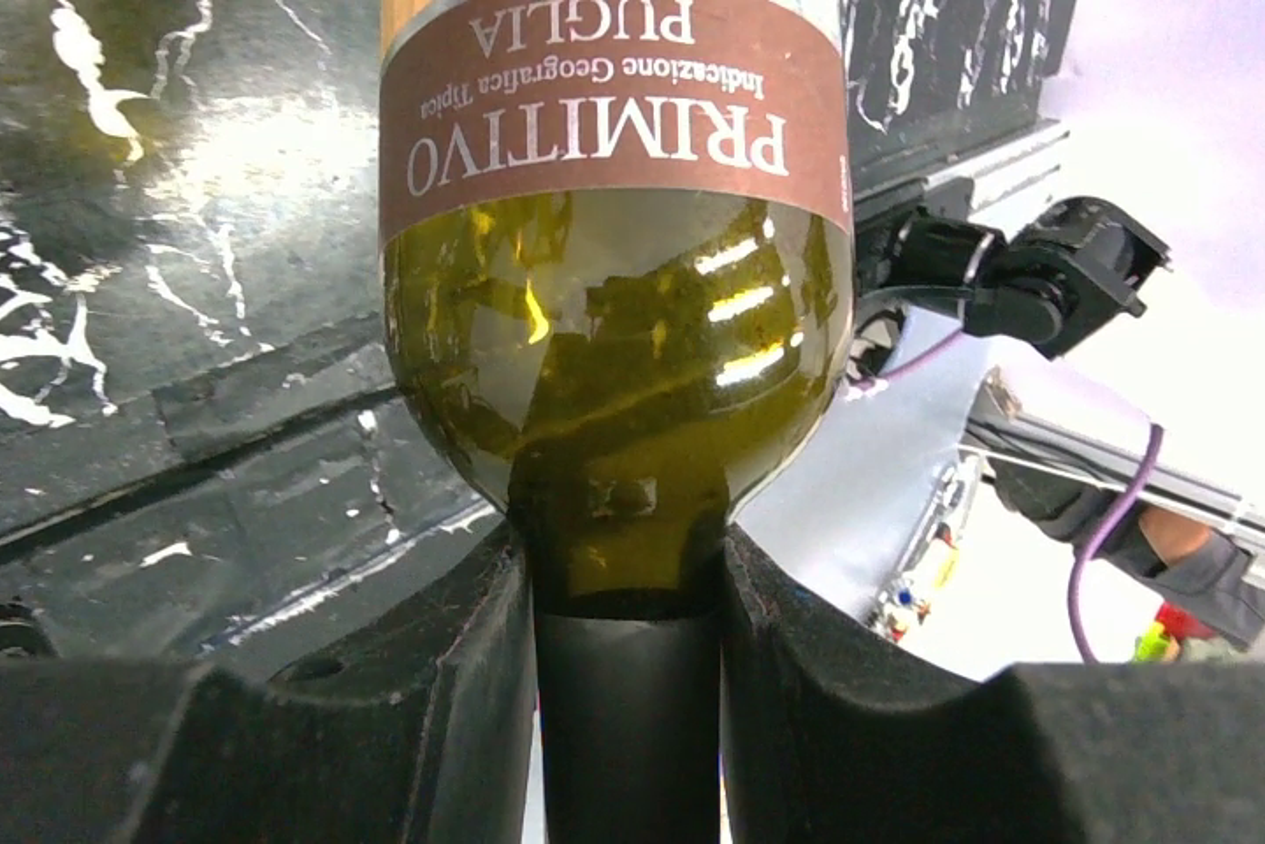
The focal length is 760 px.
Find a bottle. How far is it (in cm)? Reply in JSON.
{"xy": [615, 192], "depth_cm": 9.2}
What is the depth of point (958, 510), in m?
0.88
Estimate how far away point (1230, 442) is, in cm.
42.4
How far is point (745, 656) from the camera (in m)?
0.09
